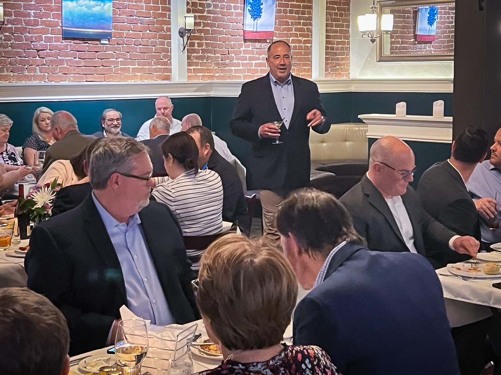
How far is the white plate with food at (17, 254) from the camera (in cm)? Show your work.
Edges: (5, 252), (25, 255)
Real size ≈ 10.3 cm
Apparent size = √((25 − 5)² + (255 − 252)²) = 20 px
Focal length ≈ 680 px
Distance = focal length × real size ÷ apparent size = 680 × 10.3 ÷ 20 = 350.2 cm
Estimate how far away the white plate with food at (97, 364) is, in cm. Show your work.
Edges: (78, 365), (115, 362)
Real size ≈ 11.2 cm
Apparent size = √((115 − 78)² + (365 − 362)²) = 37 px
Distance = focal length × real size ÷ apparent size = 680 × 11.2 ÷ 37 = 205.8 cm
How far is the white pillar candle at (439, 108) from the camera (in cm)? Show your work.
Edges: (438, 100), (438, 117)
Real size ≈ 16.2 cm
Apparent size = 117 − 100 = 17 px
Distance = focal length × real size ÷ apparent size = 680 × 16.2 ÷ 17 = 648.0 cm
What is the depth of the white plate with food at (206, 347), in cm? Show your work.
Edges: (190, 347), (222, 354)
Real size ≈ 10.1 cm
Apparent size = √((222 − 190)² + (354 − 347)²) = 33 px
Distance = focal length × real size ÷ apparent size = 680 × 10.1 ÷ 33 = 208.1 cm
